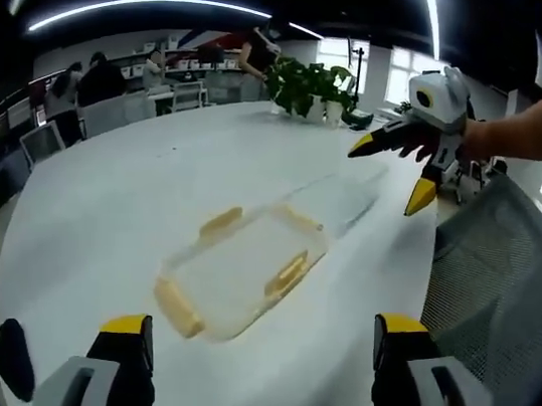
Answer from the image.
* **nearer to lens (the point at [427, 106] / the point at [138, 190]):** The point at [427, 106]
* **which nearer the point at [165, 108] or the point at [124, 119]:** The point at [124, 119]
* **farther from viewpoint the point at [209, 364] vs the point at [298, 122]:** The point at [298, 122]
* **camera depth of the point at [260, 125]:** 72.9 cm
